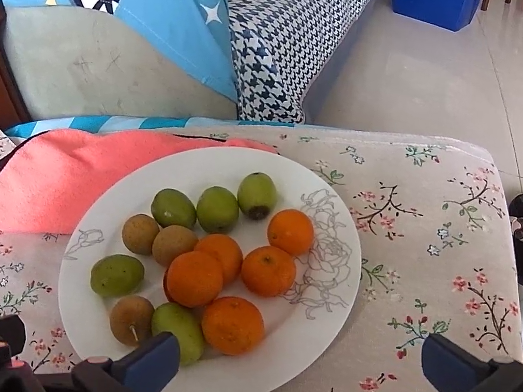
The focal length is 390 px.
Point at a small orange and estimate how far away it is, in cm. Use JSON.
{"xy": [194, 280], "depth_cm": 20.3}
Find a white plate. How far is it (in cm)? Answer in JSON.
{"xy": [303, 322], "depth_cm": 22.1}
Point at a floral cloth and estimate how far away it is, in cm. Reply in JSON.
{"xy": [427, 205], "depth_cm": 29.4}
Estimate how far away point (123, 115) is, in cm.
41.2
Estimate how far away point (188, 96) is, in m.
0.37
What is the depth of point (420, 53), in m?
1.21
